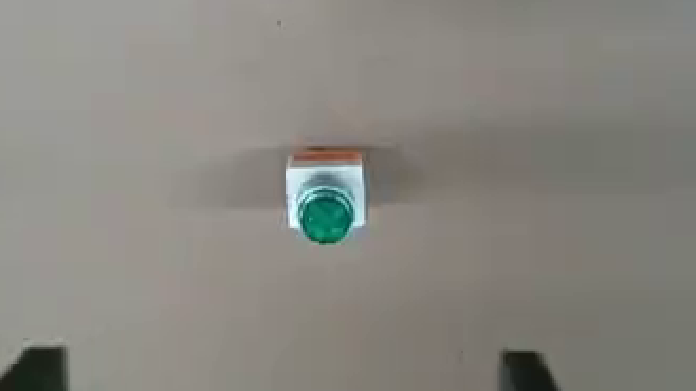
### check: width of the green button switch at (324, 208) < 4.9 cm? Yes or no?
yes

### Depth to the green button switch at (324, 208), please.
37.0 cm

